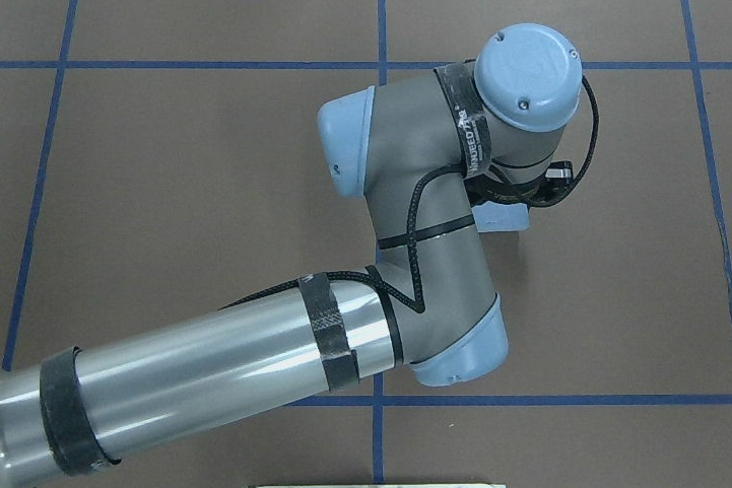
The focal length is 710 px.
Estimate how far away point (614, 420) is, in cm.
75.6
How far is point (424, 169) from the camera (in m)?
0.50
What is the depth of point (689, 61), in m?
0.90
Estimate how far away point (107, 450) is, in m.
0.45
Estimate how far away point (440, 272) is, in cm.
49.9
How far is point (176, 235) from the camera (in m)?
0.82
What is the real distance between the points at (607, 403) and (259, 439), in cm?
37.1
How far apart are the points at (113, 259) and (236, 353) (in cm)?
40.3
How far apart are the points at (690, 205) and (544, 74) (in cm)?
44.0
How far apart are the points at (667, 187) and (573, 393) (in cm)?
26.9
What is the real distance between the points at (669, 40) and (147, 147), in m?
0.67
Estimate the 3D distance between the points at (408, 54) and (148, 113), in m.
0.33
